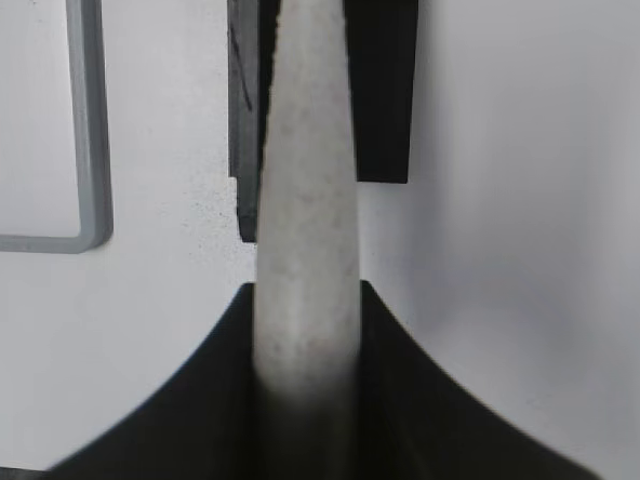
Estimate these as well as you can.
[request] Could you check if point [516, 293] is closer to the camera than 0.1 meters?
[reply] No.
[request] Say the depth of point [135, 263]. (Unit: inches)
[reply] I'd say 9.6 inches.
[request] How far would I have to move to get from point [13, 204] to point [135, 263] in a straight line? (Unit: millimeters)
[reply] I'd say 58 millimeters.
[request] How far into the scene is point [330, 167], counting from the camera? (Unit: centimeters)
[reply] Somewhere near 9.3 centimeters.
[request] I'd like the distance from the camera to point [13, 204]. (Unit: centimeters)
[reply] 23.3 centimeters, roughly.
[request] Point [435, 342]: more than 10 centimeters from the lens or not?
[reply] Yes.
